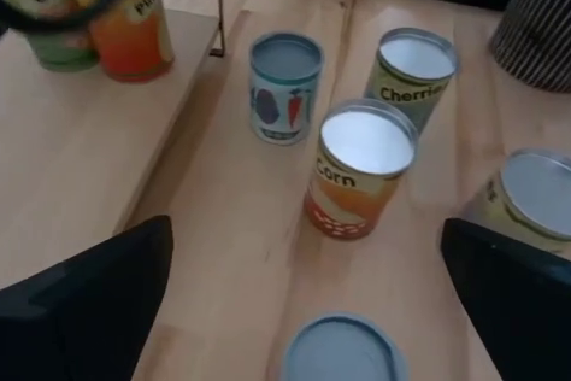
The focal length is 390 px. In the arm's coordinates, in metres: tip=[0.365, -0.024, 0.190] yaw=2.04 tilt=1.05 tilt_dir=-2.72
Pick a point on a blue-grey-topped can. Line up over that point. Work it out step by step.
Blue-grey-topped can: at (287, 54)
Going straight down, the gripper lands at: (283, 355)
Gap right in the picture ≈ 0.002 m
Gap up in the picture ≈ 0.241 m
Picture right, in the arm's axes = (cos(yaw), sin(yaw)) = (cos(2.04), sin(2.04)) = (-0.452, 0.892)
Picture up, in the arm's axes = (-sin(yaw), cos(yaw)) = (-0.892, -0.452)
Move = gap right · picture right + gap up · picture up = 0.002 · (-0.452, 0.892) + 0.241 · (-0.892, -0.452) = (-0.216, -0.107) m
Goal = tip + move = (0.365, -0.024) + (-0.216, -0.107) = (0.149, -0.131) m
Length of the move = √((-0.216)² + (-0.107)²) = 0.241 m
Lined up already (within 0.02 m)? 0.241 ≥ 0.02, so no
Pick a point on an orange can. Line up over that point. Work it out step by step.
Orange can: at (129, 30)
Going straight down, the gripper lands at: (283, 355)
Gap right in the picture ≈ -0.128 m
Gap up in the picture ≈ 0.233 m
Picture right, in the arm's axes = (cos(yaw), sin(yaw)) = (cos(2.04), sin(2.04)) = (-0.452, 0.892)
Picture up, in the arm's axes = (-sin(yaw), cos(yaw)) = (-0.892, -0.452)
Move = gap right · picture right + gap up · picture up = -0.128 · (-0.452, 0.892) + 0.233 · (-0.892, -0.452) = (-0.150, -0.219) m
Goal = tip + move = (0.365, -0.024) + (-0.150, -0.219) = (0.215, -0.243) m
Length of the move = √((-0.150)² + (-0.219)²) = 0.265 m
Lined up already (within 0.02 m)? 0.265 ≥ 0.02, so no
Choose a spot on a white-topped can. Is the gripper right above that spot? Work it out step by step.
White-topped can: at (539, 203)
Going straight down, the gripper lands at: (283, 355)
Gap right in the picture ≈ 0.164 m
Gap up in the picture ≈ 0.089 m
Picture right, in the arm's axes = (cos(yaw), sin(yaw)) = (cos(2.04), sin(2.04)) = (-0.452, 0.892)
Picture up, in the arm's axes = (-sin(yaw), cos(yaw)) = (-0.892, -0.452)
Move = gap right · picture right + gap up · picture up = 0.164 · (-0.452, 0.892) + 0.089 · (-0.892, -0.452) = (-0.154, 0.106) m
Goal = tip + move = (0.365, -0.024) + (-0.154, 0.106) = (0.211, 0.082) m
Length of the move = √((-0.154)² + 0.106²) = 0.187 m
Lined up (within 0.02 m)? 0.187 ≥ 0.02, so no
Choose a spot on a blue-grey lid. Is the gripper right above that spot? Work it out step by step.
Blue-grey lid: at (341, 352)
Going straight down, the gripper lands at: (283, 355)
Gap right in the picture ≈ 0.031 m
Gap up in the picture ≈ 0.003 m
Picture right, in the arm's axes = (cos(yaw), sin(yaw)) = (cos(2.04), sin(2.04)) = (-0.452, 0.892)
Picture up, in the arm's axes = (-sin(yaw), cos(yaw)) = (-0.892, -0.452)
Move = gap right · picture right + gap up · picture up = 0.031 · (-0.452, 0.892) + 0.003 · (-0.892, -0.452) = (-0.017, 0.026) m
Goal = tip + move = (0.365, -0.024) + (-0.017, 0.026) = (0.348, 0.002) m
Length of the move = √((-0.017)² + 0.026²) = 0.031 m
Lined up (within 0.02 m)? 0.031 ≥ 0.02, so no
